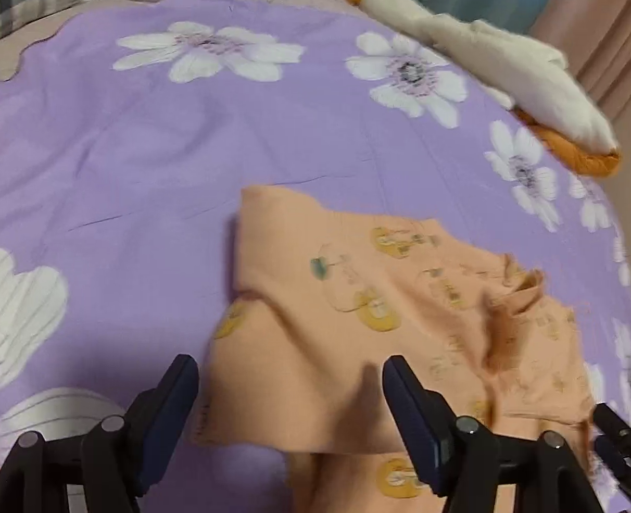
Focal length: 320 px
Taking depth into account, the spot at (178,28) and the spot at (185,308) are 43 cm apart.
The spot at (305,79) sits 36 cm from the camera.
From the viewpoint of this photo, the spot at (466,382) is 17 cm away.
